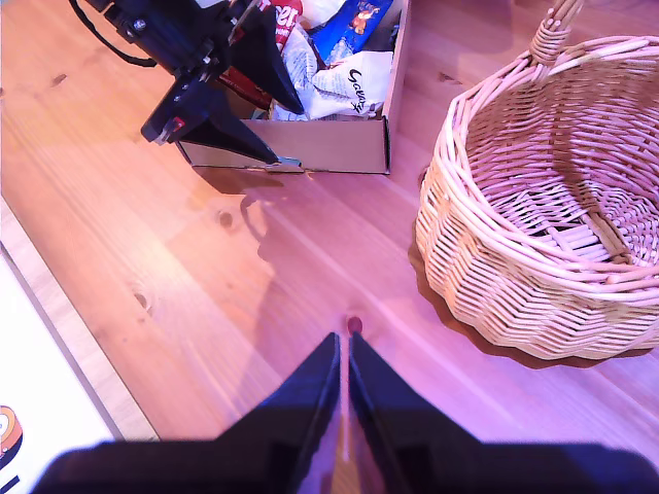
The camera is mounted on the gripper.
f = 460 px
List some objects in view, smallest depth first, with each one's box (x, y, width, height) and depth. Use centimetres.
1. wicker basket: [416, 0, 243, 359]; 35.9 cm
2. cardboard box: [178, 0, 232, 174]; 38.9 cm
3. blue snack bag: [310, 0, 82, 64]; 43.7 cm

